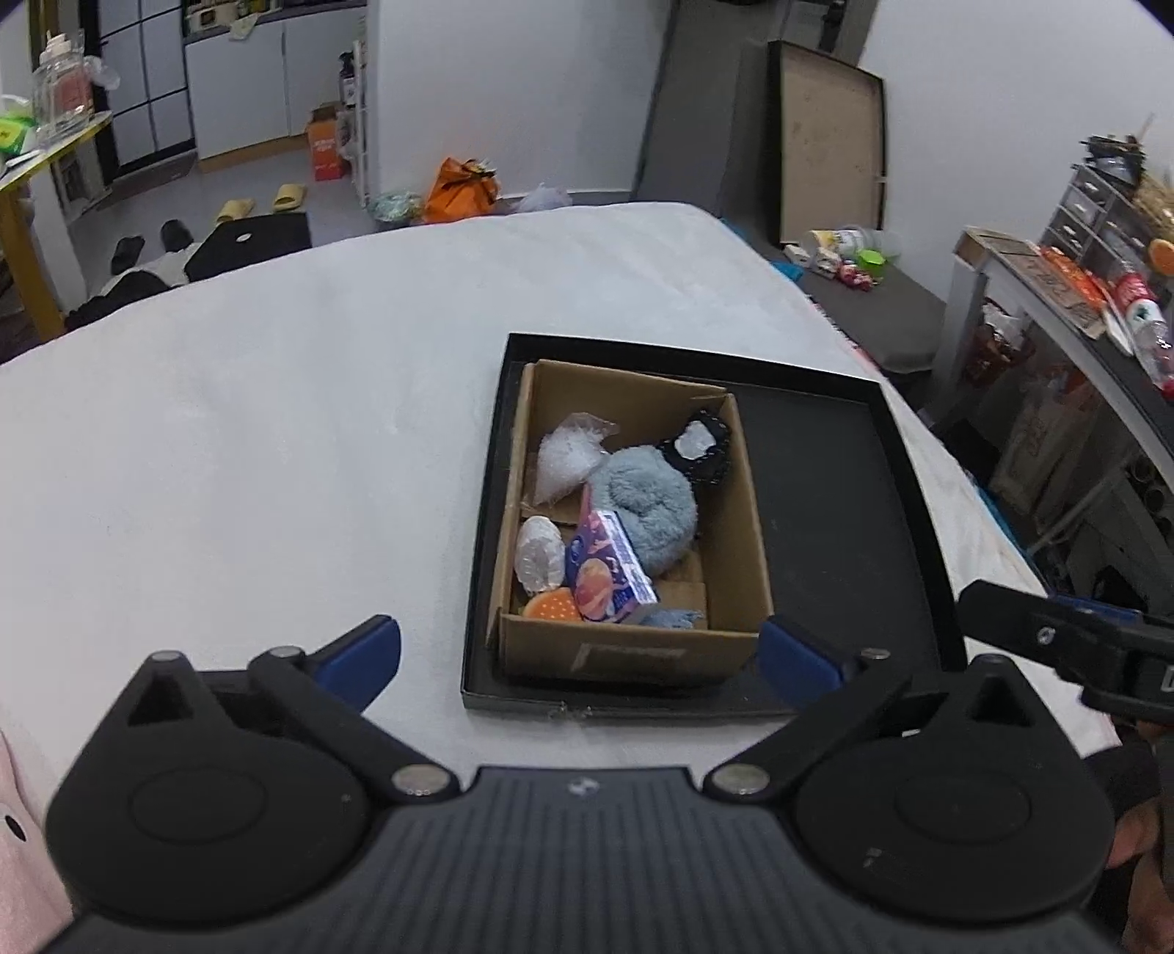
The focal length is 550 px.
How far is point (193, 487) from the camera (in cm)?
38.4
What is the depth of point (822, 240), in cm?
81.7
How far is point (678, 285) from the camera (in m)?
0.644
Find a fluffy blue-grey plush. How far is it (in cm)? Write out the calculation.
Location: (637, 485)
Edge pixels: (610, 456), (686, 549)
Apparent span = sqrt((686 - 610)^2 + (549 - 456)^2) = 120 px
True span: about 7.8 cm
Depth = focal length * true span / apparent span = 550 * 7.8 / 120 = 35.8 cm
